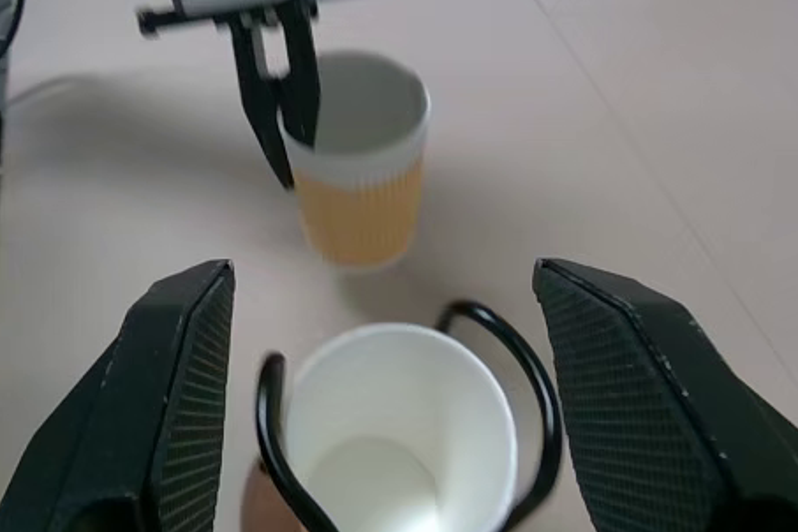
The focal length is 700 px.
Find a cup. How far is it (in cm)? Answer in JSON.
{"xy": [360, 173], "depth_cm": 29.7}
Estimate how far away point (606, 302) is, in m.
0.082
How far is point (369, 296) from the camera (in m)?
0.365
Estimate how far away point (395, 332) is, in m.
0.227
